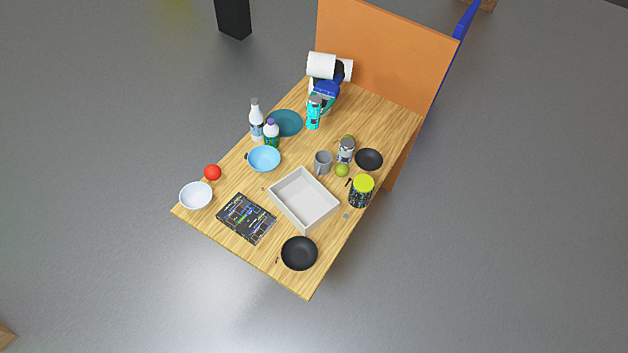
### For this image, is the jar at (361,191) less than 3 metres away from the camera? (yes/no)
Yes.

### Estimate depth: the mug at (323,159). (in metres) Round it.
1.6 metres.

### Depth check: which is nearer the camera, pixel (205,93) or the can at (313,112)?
The can at (313,112).

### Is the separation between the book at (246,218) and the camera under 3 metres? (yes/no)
Yes.

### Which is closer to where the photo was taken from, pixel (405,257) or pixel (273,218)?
Pixel (273,218).

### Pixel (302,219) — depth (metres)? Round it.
1.4 metres.

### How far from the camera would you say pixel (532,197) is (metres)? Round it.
2.4 metres.

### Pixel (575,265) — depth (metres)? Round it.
2.1 metres.

